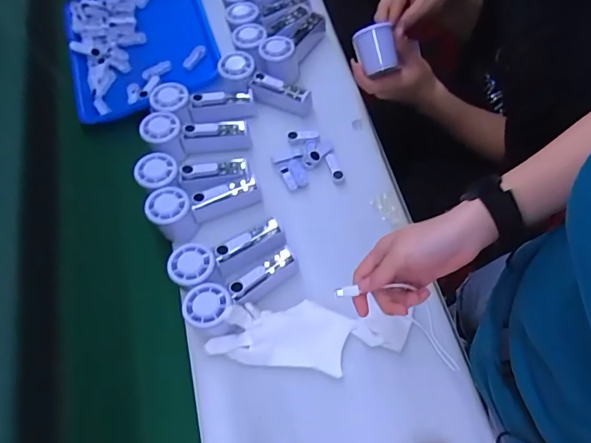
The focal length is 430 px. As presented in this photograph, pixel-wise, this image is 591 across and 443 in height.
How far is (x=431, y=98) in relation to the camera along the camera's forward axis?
698 mm

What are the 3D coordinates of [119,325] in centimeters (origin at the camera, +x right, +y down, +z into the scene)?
(-42.7, 25.9, 109.3)

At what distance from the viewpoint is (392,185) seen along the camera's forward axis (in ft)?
2.123

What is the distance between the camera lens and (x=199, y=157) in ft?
2.355

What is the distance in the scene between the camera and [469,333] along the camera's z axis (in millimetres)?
555

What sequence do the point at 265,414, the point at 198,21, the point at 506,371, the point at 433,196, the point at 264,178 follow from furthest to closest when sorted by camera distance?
the point at 433,196 > the point at 198,21 > the point at 264,178 > the point at 265,414 > the point at 506,371

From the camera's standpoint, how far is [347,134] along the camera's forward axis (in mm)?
686

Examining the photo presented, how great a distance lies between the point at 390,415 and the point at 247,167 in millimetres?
405

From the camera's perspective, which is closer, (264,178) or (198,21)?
(264,178)

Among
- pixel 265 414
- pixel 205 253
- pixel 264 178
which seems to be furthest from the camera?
pixel 264 178

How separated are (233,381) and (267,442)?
0.085 meters

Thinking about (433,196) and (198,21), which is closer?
(198,21)

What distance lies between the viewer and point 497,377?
1.206 ft

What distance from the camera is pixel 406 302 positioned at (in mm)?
382

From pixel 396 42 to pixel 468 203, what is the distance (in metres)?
0.335

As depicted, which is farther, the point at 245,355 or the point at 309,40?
the point at 309,40

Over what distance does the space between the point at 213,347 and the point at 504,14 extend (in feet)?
2.477

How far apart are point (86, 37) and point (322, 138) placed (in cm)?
51.7

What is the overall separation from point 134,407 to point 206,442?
39.6cm

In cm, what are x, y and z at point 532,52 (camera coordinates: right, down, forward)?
(36.1, -25.7, 63.4)

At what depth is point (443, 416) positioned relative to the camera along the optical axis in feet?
1.528

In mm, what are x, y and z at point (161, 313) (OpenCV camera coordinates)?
(-349, 249, 1167)

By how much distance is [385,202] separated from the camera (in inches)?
24.44
